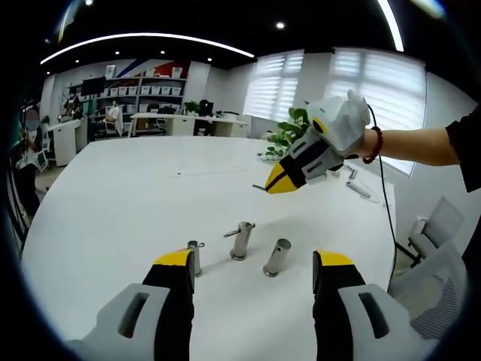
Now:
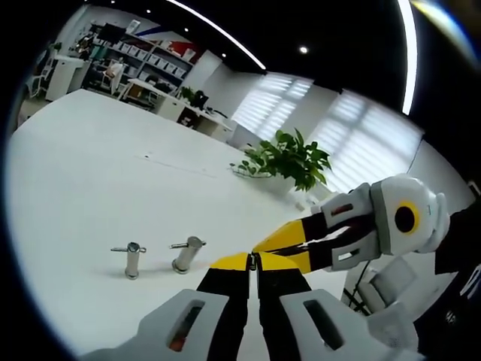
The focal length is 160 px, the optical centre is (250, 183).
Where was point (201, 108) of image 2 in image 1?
[211, 115]
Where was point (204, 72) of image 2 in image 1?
[199, 81]
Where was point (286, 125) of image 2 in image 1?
[296, 100]
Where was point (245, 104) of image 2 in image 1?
[250, 95]
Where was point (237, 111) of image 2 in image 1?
[245, 105]
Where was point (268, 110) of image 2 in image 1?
[274, 93]
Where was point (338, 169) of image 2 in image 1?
hidden
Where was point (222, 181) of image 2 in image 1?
[255, 172]
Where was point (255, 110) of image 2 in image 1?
[262, 98]
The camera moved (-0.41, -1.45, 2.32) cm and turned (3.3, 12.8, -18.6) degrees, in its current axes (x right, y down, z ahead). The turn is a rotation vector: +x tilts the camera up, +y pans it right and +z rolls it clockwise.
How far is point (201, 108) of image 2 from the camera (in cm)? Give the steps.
Match in image 1: (211, 115)
Lens distortion: too large to triangulate
Estimated depth ≈ 328.2 cm
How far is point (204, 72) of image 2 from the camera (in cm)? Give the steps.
Match in image 1: (199, 81)
Lens distortion: too large to triangulate
Estimated depth ≈ 413.6 cm
